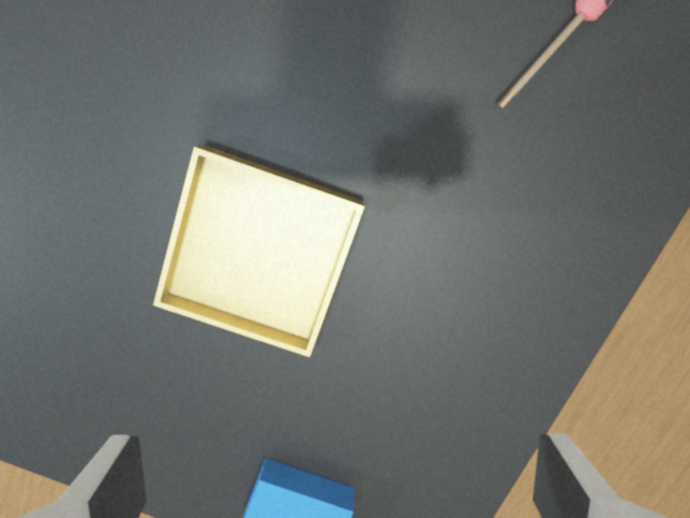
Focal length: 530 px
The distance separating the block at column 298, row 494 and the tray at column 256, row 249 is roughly 0.186 m.
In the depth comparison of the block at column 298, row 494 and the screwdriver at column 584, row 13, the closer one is the screwdriver.
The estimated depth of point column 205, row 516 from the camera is 0.432 m.
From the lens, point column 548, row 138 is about 0.338 m away.
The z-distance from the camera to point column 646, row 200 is 0.347 m.
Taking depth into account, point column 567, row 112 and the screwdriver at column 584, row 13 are 0.057 m apart.
